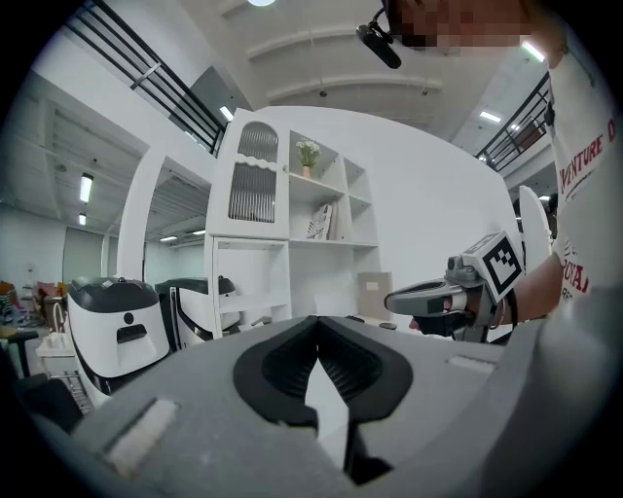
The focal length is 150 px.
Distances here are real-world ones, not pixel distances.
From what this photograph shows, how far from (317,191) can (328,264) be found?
0.580 m

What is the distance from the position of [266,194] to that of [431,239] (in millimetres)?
966

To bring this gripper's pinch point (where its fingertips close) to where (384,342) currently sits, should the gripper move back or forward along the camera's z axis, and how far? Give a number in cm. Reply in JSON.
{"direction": "back", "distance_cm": 4.6}

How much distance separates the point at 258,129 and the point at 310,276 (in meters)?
0.974

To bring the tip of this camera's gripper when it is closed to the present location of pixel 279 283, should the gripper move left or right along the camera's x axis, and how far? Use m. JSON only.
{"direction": "left", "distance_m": 0.149}

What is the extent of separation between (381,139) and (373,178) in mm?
549

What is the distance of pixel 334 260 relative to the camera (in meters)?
1.165

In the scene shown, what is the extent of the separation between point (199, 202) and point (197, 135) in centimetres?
124.1

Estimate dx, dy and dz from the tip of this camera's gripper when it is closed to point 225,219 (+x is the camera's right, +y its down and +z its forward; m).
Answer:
(-0.305, -0.149, 0.344)

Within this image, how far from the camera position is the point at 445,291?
0.486 ft

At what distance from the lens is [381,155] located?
1.070 metres

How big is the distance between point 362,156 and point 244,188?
1048mm

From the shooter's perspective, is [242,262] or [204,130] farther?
[204,130]

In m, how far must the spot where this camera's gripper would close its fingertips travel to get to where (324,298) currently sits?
0.868

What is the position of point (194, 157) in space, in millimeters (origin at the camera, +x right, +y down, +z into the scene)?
(-1470, -1123, 1360)

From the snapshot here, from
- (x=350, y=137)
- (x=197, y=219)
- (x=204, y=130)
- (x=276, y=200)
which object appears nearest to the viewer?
(x=276, y=200)

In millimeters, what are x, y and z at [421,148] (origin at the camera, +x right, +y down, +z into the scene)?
(1044, -958, 1069)

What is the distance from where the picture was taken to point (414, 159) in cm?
101.8

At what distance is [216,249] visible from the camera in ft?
1.448

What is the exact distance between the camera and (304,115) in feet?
4.779

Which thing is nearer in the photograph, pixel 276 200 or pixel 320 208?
pixel 276 200

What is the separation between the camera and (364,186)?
1.048 m

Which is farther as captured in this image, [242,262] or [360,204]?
[242,262]

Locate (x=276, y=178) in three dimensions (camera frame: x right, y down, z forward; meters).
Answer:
(-0.153, -0.295, 0.586)

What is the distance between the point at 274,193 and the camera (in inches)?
22.63

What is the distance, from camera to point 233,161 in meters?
0.484

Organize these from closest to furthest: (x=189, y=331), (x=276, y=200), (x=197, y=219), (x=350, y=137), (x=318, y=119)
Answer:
(x=276, y=200) < (x=189, y=331) < (x=350, y=137) < (x=318, y=119) < (x=197, y=219)
